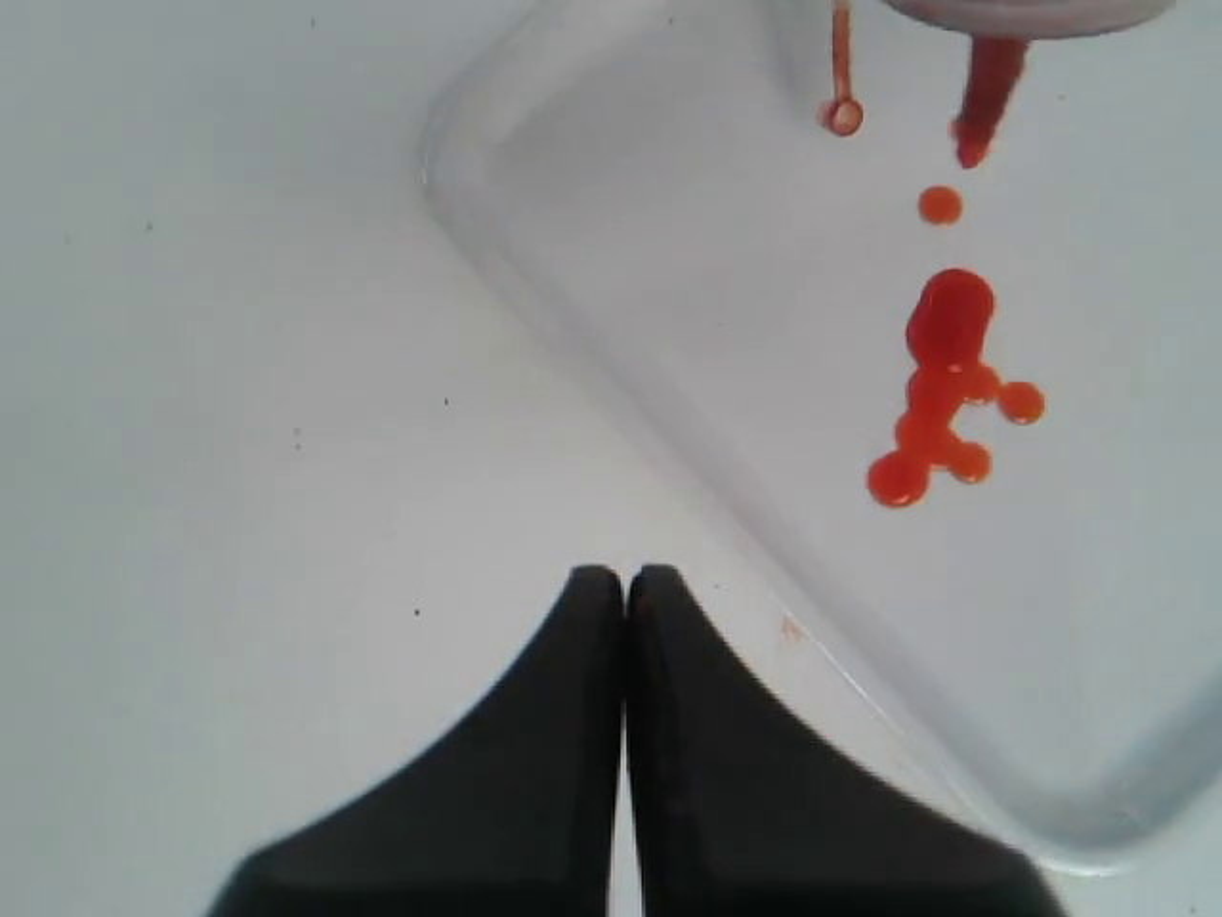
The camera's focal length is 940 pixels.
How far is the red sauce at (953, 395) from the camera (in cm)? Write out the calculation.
Actual span ≈ 3.2 cm
Endpoints: (908, 383), (1037, 418)
Span in pixels = √((1037 − 908)² + (418 − 383)²) = 134 px
Distance = focal length × actual span ÷ span in pixels = 940 × 3.2 ÷ 134 = 22.4 cm
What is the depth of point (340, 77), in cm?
27.8
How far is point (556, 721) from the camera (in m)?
0.08
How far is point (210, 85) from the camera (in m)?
0.28
